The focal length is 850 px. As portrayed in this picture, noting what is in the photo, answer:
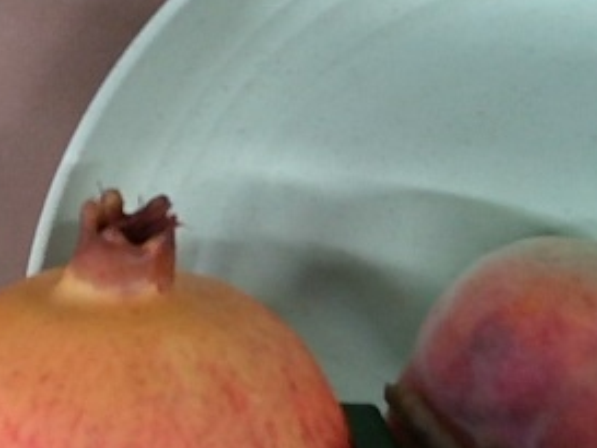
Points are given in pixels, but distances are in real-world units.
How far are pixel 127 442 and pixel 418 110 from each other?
9.9 cm

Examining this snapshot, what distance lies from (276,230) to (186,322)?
0.064m

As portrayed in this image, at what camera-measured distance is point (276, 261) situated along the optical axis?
0.187m

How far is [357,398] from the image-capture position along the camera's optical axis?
0.656 ft

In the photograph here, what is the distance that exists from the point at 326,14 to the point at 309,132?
0.025 meters

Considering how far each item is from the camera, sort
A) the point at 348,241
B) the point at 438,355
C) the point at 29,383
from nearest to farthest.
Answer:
the point at 29,383, the point at 438,355, the point at 348,241

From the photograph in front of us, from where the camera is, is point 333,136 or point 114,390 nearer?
point 114,390

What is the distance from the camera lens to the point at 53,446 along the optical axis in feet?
0.345

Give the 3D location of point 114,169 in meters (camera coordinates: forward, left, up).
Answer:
(0.170, 0.038, 0.011)

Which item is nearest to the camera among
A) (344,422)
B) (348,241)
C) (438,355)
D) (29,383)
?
(29,383)

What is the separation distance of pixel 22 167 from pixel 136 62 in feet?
0.132

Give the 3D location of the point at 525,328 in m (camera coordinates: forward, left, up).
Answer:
(0.157, -0.039, -0.018)

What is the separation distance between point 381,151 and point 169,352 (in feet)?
0.263

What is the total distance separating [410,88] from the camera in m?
0.177

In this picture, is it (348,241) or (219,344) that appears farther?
(348,241)

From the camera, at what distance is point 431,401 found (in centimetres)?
16.4

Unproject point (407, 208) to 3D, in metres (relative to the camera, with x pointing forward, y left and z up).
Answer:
(0.186, -0.023, 0.004)

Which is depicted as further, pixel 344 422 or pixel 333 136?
pixel 333 136

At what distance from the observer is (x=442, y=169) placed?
18.3 cm

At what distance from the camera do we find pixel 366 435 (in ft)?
0.469

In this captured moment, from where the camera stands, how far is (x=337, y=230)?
0.610 feet

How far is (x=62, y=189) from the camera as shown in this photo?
0.166 metres
